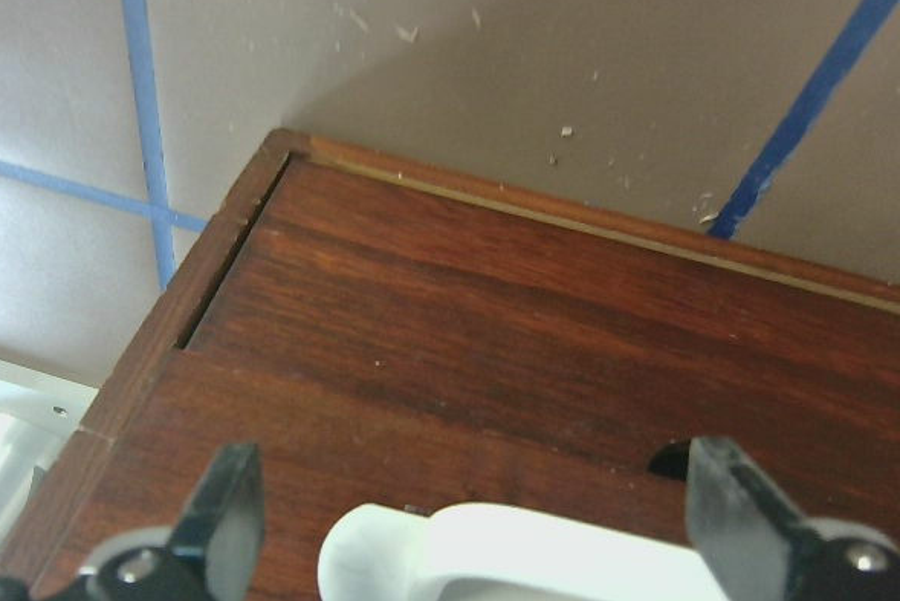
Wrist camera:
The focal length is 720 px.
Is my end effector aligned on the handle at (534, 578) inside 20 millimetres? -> no
